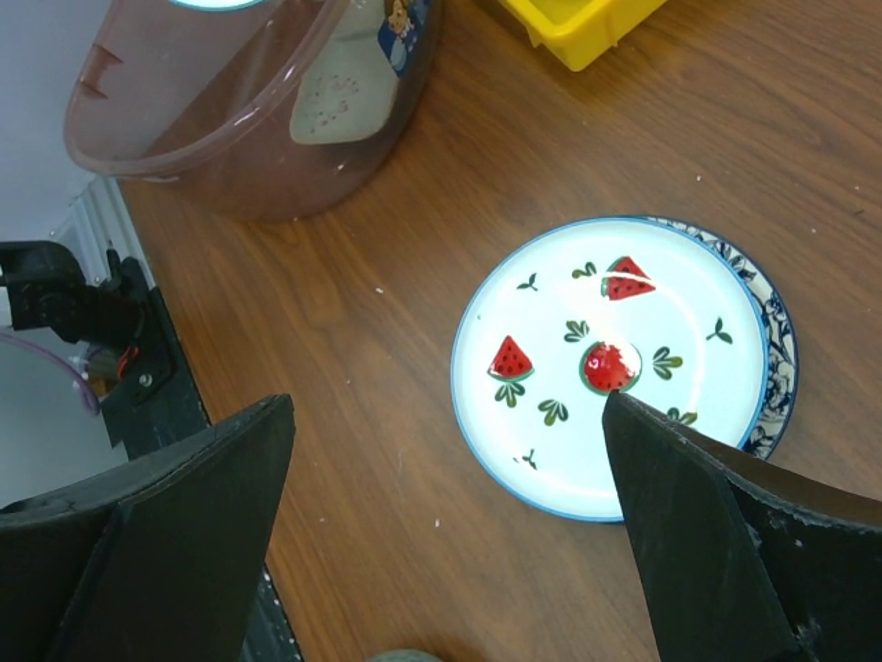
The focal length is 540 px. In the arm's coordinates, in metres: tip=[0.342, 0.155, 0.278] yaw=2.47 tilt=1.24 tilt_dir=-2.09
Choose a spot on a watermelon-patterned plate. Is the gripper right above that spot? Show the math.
Watermelon-patterned plate: pixel (641, 306)
Spot straight below the gripper: (598, 473)
Gap right in the picture ≈ 0.038 m
Gap up in the picture ≈ 0.108 m
Picture right, in the arm's axes = (cos(yaw), sin(yaw)) = (cos(2.47), sin(2.47)) = (-0.783, 0.622)
Picture up, in the arm's axes = (-sin(yaw), cos(yaw)) = (-0.622, -0.783)
Move = gap right · picture right + gap up · picture up = 0.038 · (-0.783, 0.622) + 0.108 · (-0.622, -0.783) = (-0.097, -0.061) m
Goal = tip + move = (0.342, 0.155) + (-0.097, -0.061) = (0.245, 0.094) m
Length of the move = √((-0.097)² + (-0.061)²) = 0.115 m
Lined up (within 0.02 m)? 0.115 ≥ 0.02, so no
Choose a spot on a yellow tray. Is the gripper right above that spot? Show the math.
Yellow tray: pixel (576, 28)
Spot straight below the gripper: (598, 473)
Gap right in the picture ≈ 0.021 m, after correcting for the viewing angle (in raw pixels, the point is left of the landing spot)
Gap up in the picture ≈ 0.332 m
Picture right, in the arm's axes = (cos(yaw), sin(yaw)) = (cos(2.47), sin(2.47)) = (-0.783, 0.622)
Picture up, in the arm's axes = (-sin(yaw), cos(yaw)) = (-0.622, -0.783)
Move = gap right · picture right + gap up · picture up = 0.021 · (-0.783, 0.622) + 0.332 · (-0.622, -0.783) = (-0.223, -0.247) m
Goal = tip + move = (0.342, 0.155) + (-0.223, -0.247) = (0.119, -0.092) m
Length of the move = √((-0.223)² + (-0.247)²) = 0.333 m
Lined up (within 0.02 m)? 0.333 ≥ 0.02, so no
